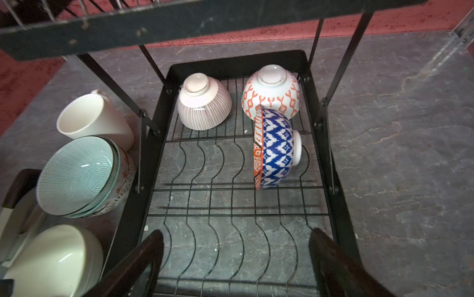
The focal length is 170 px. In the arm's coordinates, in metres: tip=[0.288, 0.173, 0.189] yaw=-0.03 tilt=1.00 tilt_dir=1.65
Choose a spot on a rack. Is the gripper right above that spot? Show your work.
Rack: pixel (193, 200)
Where the gripper would land: (253, 245)
Gap right in the image ≈ -0.101 m
Gap up in the image ≈ 0.064 m
Image right, in the arm's axes = (cos(yaw), sin(yaw)) = (cos(-0.03), sin(-0.03)) = (1.000, -0.030)
Image up, in the arm's axes = (-sin(yaw), cos(yaw)) = (0.030, 1.000)
Move = gap right * image right + gap up * image up = -0.101 * (1.000, -0.030) + 0.064 * (0.030, 1.000) = (-0.099, 0.067) m
Goal = tip + move = (0.288, 0.173) + (-0.099, 0.067) = (0.189, 0.240) m
Length of the move = sqrt((-0.099)^2 + 0.067^2) = 0.120 m
Lined up (within 0.02 m)? 0.120 >= 0.02, so no
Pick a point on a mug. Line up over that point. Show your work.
Mug: pixel (79, 118)
Where the gripper would land: (253, 245)
Gap right in the image ≈ -0.312 m
Gap up in the image ≈ 0.198 m
Image right, in the arm's axes = (cos(yaw), sin(yaw)) = (cos(-0.03), sin(-0.03)) = (1.000, -0.030)
Image up, in the arm's axes = (-sin(yaw), cos(yaw)) = (0.030, 1.000)
Move = gap right * image right + gap up * image up = -0.312 * (1.000, -0.030) + 0.198 * (0.030, 1.000) = (-0.306, 0.207) m
Goal = tip + move = (0.288, 0.173) + (-0.306, 0.207) = (-0.018, 0.380) m
Length of the move = sqrt((-0.306)^2 + 0.207^2) = 0.369 m
Already lined up (within 0.02 m)? 0.369 >= 0.02, so no
